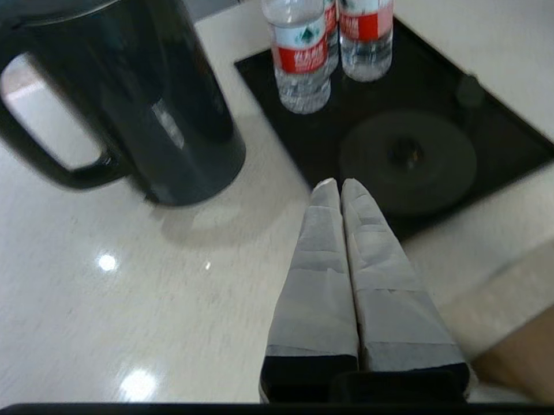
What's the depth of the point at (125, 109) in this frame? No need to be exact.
About 34 cm.
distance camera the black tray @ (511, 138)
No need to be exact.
About 41 cm.
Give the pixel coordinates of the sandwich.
Not visible.
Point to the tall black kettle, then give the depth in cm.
(137, 104), 34 cm
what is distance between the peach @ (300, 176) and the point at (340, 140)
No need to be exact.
Not visible.
